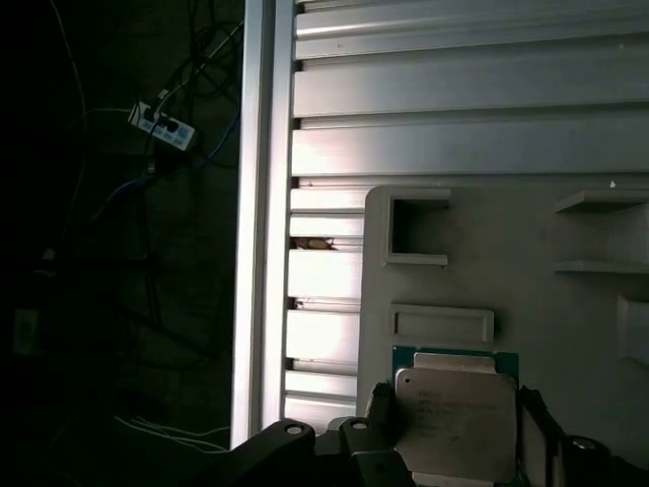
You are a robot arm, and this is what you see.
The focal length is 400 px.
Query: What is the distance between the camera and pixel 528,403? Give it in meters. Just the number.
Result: 0.137
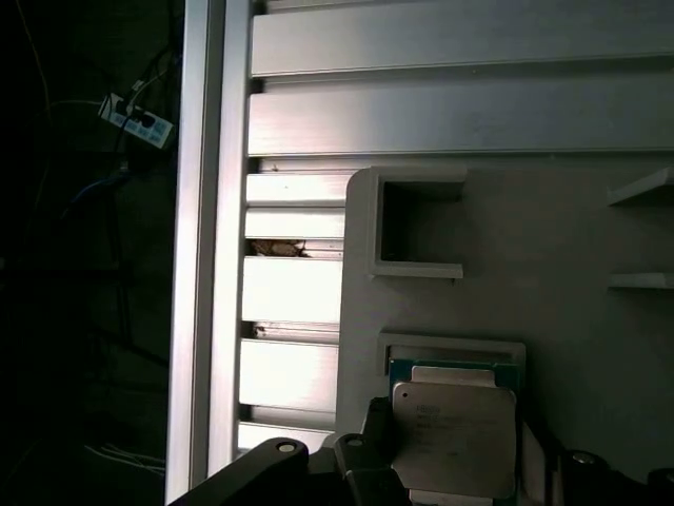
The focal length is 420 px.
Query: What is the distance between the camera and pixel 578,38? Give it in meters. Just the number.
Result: 0.170
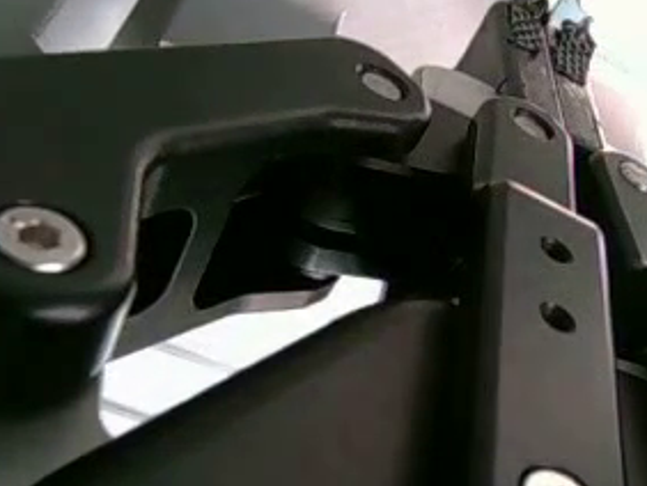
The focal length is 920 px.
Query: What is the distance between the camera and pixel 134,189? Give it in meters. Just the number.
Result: 0.086
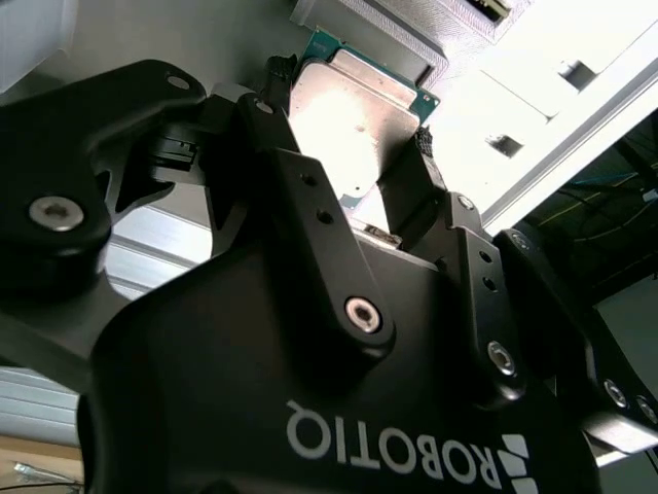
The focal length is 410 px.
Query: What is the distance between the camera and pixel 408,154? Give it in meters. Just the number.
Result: 0.160
